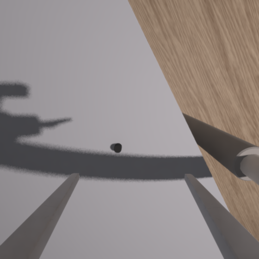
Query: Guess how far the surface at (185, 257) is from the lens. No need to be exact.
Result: 0.48 meters
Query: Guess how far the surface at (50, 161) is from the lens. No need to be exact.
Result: 0.41 meters
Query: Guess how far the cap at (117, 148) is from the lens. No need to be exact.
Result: 0.38 meters
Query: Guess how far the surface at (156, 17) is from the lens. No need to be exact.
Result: 0.92 meters
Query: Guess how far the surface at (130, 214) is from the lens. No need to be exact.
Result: 0.45 meters
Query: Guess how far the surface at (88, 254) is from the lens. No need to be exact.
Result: 0.48 meters
